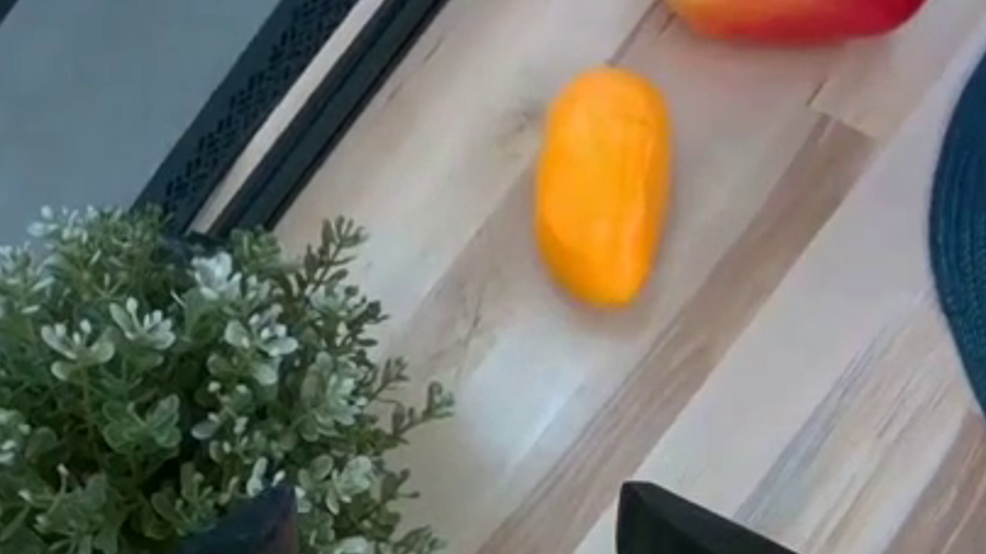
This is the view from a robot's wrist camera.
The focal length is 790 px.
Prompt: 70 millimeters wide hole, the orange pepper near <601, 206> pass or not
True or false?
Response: True

